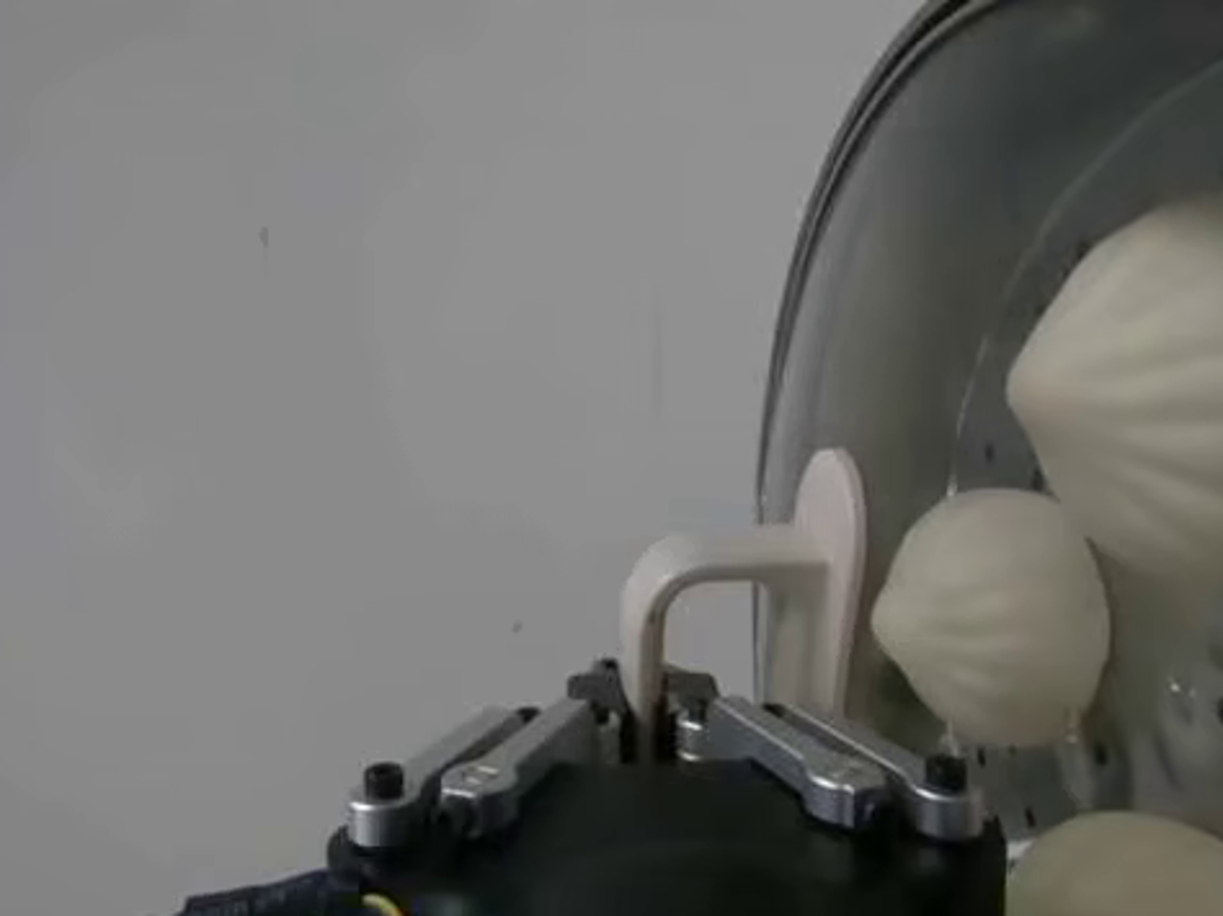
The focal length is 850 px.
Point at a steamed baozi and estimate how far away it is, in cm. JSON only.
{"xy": [989, 612], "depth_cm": 23.2}
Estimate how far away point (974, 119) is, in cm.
21.3
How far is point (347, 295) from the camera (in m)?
0.469
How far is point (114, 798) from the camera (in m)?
0.533
